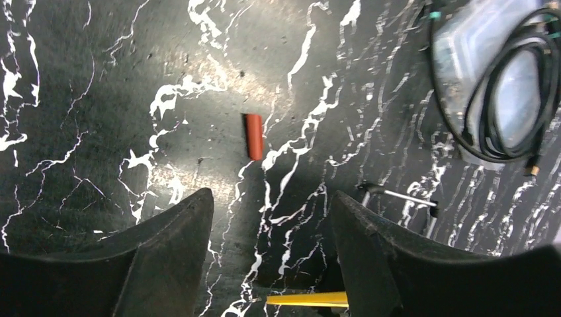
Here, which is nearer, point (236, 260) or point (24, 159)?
point (24, 159)

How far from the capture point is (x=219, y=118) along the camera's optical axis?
0.241m

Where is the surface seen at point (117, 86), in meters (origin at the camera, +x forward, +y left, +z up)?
(0.203, 0.113, 0.054)

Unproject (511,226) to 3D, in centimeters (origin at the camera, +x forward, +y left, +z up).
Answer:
(52.8, -44.2, -12.3)

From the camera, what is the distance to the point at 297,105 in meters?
0.271

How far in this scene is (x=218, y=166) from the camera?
251 mm

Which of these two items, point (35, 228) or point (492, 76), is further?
point (492, 76)

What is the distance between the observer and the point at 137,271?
6.8cm

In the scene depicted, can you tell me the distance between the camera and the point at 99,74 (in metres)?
0.197

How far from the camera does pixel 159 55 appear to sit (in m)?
0.210

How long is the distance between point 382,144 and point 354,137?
0.148ft

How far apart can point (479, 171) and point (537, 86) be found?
0.135 m

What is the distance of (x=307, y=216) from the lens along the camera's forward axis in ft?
1.008

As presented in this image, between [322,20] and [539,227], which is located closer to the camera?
[322,20]

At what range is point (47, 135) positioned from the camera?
0.629 feet

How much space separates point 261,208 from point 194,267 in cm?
16.5

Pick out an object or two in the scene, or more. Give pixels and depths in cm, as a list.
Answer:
- red marker cap (254, 136): 25.1 cm
- box (503, 79): 33.5 cm

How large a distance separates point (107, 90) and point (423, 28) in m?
0.322
